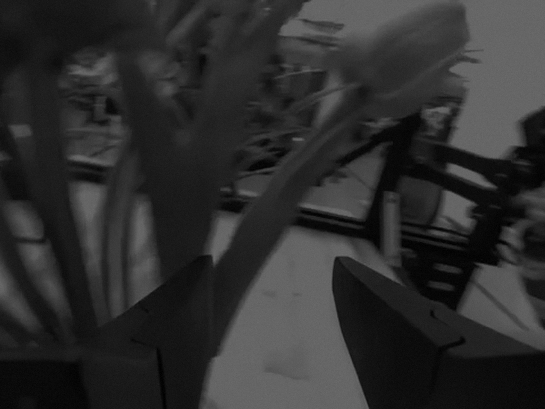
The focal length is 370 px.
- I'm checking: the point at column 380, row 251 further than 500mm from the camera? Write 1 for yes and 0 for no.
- 1
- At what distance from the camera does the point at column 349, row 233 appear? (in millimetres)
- About 799mm
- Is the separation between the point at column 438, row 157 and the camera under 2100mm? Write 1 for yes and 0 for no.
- 1
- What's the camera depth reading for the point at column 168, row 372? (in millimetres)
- About 61mm
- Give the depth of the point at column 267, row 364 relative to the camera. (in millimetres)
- About 362mm
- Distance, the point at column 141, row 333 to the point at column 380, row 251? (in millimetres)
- About 715mm
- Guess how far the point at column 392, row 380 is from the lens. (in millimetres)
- About 75mm
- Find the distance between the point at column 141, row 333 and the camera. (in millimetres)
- About 60mm
